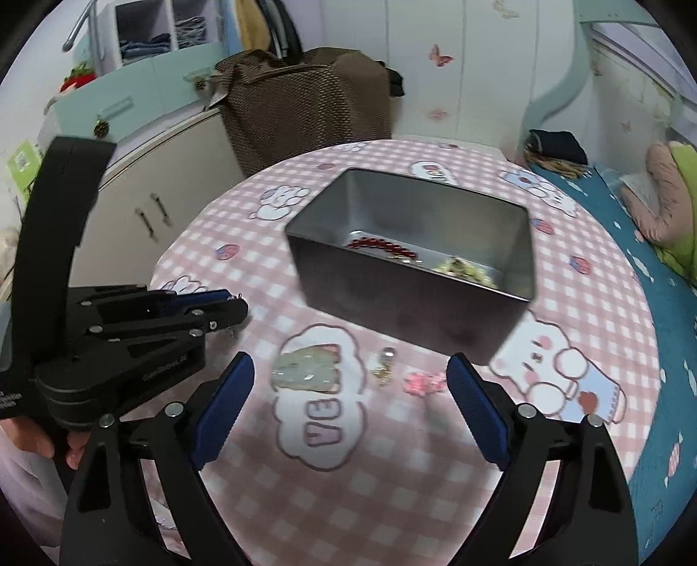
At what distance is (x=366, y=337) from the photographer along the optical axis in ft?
0.589

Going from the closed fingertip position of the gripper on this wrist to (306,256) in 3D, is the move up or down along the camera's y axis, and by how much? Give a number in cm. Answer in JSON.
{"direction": "up", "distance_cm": 5.2}

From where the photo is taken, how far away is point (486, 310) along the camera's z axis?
0.395 ft

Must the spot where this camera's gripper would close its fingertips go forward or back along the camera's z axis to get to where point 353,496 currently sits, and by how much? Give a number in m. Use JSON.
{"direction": "back", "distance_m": 0.018}

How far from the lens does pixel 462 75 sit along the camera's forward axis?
992mm

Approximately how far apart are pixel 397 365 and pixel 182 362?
0.407 ft

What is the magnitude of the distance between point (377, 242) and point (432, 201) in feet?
0.202

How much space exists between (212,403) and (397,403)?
0.109 m

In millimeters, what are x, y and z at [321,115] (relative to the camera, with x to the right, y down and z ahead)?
(-80, -506, 696)

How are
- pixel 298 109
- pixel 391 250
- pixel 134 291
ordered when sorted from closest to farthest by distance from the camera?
pixel 134 291 → pixel 391 250 → pixel 298 109

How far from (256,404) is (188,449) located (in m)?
0.101

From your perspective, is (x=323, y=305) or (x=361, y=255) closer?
(x=361, y=255)

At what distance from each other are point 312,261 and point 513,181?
334 millimetres

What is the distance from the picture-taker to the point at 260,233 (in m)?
0.268

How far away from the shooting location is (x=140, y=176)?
1.780 ft

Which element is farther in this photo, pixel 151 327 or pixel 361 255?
pixel 361 255

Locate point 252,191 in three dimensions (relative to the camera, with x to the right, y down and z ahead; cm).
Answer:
(-13.2, -12.6, 33.7)

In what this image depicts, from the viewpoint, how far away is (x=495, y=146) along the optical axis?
122.8 centimetres

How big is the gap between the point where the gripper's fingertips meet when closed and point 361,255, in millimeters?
51

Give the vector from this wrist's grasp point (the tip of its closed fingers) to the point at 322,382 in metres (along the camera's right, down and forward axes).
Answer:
(-0.017, 0.025, 0.028)

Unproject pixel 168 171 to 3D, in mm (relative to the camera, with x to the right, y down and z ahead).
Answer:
(-548, -342, 635)

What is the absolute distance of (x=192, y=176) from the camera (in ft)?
2.424

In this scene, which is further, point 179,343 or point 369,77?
point 369,77

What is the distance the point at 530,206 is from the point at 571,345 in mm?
199

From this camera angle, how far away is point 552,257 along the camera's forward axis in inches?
8.43

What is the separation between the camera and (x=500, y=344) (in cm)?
13.4

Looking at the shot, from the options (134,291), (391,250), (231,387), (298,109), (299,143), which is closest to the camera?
(231,387)
